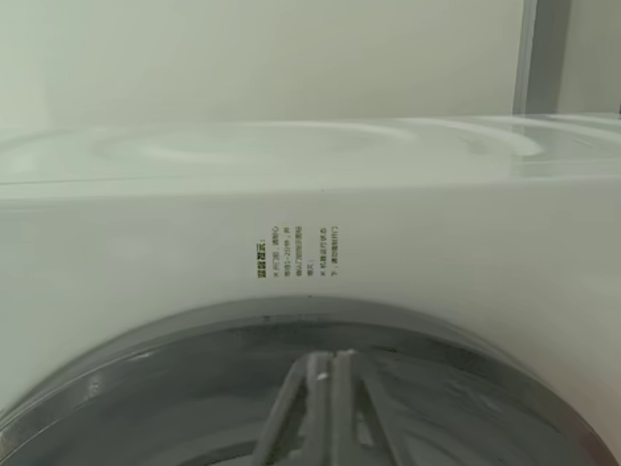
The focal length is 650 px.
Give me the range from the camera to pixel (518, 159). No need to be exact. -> It's roughly 46 cm from the lens.
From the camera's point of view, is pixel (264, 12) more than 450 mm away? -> yep
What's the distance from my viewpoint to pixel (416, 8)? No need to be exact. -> About 98 cm.
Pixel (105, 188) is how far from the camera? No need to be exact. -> I'd say 39 cm.
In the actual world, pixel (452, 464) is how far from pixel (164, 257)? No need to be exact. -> Best guess: 22 cm.
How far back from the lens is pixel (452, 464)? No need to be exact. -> Looks like 40 cm.
